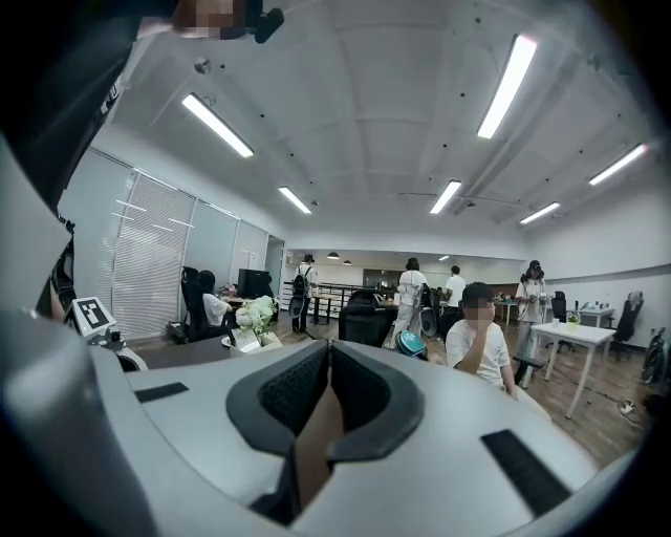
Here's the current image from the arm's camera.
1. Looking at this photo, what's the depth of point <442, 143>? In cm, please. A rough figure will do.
Looks like 211 centimetres.
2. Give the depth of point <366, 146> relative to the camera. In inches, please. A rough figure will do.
I'd estimate 104 inches.
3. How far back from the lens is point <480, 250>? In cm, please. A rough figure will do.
Approximately 359 centimetres.
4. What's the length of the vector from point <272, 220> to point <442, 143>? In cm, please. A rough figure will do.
The distance is about 449 centimetres.
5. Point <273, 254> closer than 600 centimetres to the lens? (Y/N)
Y.
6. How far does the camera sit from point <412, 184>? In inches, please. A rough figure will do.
It's about 135 inches away.
